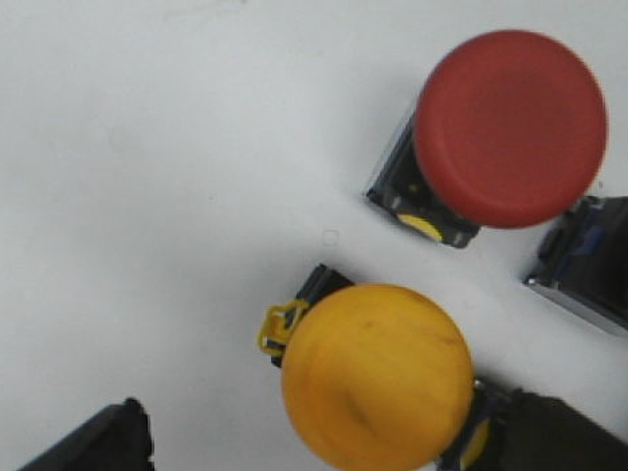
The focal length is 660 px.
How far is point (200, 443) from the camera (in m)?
0.202
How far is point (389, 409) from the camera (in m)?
0.129
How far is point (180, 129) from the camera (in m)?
0.196
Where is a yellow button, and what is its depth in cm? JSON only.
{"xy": [377, 362], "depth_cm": 12.9}
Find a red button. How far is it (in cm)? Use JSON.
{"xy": [509, 128], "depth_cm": 12.9}
